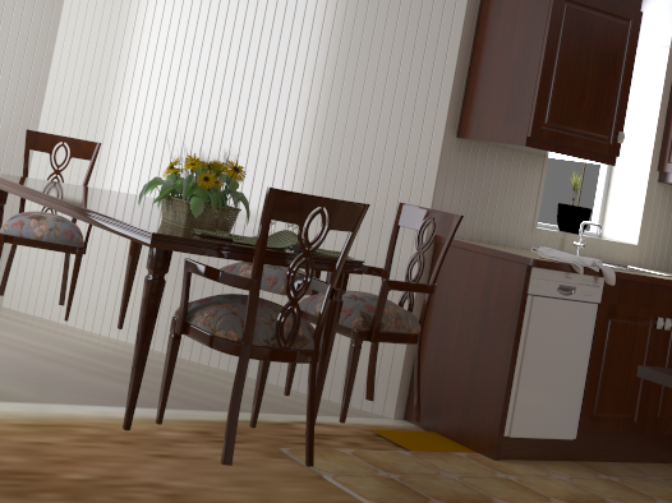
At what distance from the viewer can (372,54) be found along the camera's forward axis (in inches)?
203

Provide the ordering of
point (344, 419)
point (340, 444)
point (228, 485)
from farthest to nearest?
point (340, 444)
point (344, 419)
point (228, 485)

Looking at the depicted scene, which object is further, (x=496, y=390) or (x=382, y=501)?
(x=496, y=390)

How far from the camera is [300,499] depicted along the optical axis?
3662 mm

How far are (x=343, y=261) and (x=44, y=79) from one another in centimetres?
318

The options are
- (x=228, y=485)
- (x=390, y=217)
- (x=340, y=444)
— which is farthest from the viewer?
(x=390, y=217)

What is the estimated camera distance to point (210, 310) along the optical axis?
10.7 feet

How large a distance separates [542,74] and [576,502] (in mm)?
1671

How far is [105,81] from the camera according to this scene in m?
5.72

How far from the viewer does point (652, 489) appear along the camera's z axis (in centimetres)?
474

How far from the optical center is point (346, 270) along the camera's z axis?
3.48 meters

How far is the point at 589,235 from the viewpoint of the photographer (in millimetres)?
5997

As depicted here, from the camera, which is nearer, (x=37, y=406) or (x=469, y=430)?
(x=37, y=406)

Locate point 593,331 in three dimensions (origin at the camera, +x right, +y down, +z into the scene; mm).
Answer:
(1079, 325, 4903)

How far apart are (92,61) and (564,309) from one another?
2.70m

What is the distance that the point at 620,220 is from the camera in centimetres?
595

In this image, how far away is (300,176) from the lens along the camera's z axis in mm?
5298

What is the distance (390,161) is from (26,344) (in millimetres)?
1832

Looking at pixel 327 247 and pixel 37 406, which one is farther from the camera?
pixel 327 247

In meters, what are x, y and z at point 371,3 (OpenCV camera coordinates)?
(0.17, -1.15, 5.16)

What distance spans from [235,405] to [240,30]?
2.75 metres

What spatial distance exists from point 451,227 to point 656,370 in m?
2.25

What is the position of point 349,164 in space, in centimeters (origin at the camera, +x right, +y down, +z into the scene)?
(6, -40, 520)
